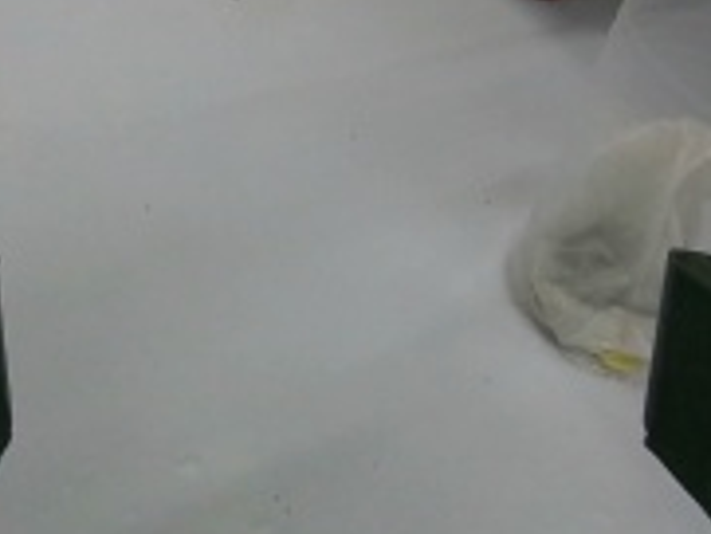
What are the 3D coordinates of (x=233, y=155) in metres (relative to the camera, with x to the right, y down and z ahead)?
(-0.031, -0.029, 0.214)

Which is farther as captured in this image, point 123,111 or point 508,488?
point 123,111

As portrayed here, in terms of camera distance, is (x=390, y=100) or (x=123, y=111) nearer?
(x=123, y=111)

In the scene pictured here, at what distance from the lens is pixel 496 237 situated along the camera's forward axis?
0.218 metres

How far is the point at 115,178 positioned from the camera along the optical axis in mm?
200

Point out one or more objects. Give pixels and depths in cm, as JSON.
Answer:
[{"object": "paper wad", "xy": [606, 237], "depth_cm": 18.8}]

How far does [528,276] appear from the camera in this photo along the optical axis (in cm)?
20.6

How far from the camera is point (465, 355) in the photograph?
0.632 ft

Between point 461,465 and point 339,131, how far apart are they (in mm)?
97

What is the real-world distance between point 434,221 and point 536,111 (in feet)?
0.199

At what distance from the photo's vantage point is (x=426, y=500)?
0.169m

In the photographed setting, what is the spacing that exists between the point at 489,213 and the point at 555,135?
1.66 inches

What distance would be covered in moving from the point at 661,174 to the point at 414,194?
7.2 centimetres

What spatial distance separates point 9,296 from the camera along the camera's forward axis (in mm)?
173

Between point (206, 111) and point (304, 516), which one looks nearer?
point (304, 516)

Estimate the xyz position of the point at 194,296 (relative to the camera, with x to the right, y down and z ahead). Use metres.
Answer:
(-0.035, 0.006, 0.184)

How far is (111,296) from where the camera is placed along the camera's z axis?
0.587ft

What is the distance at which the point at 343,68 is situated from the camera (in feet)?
0.809
